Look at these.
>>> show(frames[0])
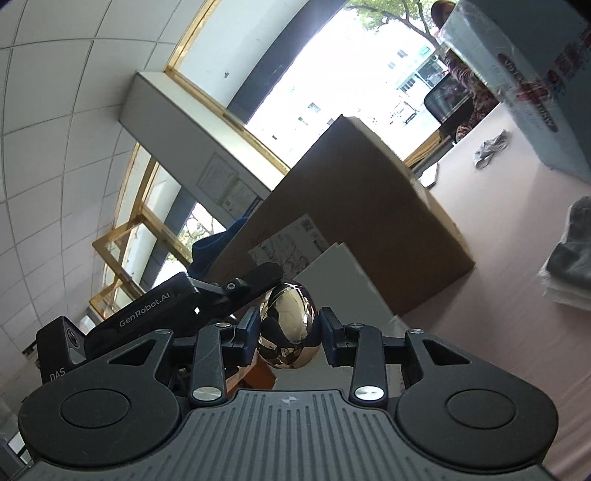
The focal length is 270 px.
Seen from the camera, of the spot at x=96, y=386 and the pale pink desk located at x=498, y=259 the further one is the pale pink desk located at x=498, y=259.
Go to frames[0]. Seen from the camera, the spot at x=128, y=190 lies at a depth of 273.4 cm.
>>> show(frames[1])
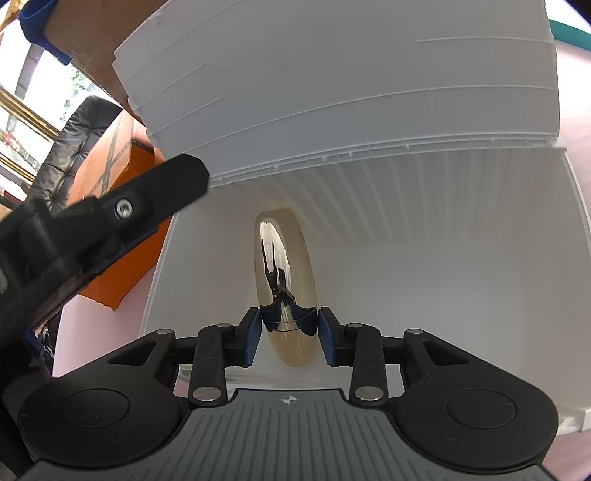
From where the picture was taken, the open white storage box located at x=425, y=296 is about 15.5 cm away.
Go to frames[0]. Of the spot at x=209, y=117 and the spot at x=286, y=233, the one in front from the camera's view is the spot at x=286, y=233.
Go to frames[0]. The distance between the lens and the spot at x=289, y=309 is 13.9 cm.
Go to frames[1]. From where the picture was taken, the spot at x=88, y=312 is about 36.1 cm away.
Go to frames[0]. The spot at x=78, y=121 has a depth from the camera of 145.6 cm.
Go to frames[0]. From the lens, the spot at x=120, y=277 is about 244.9 cm away.
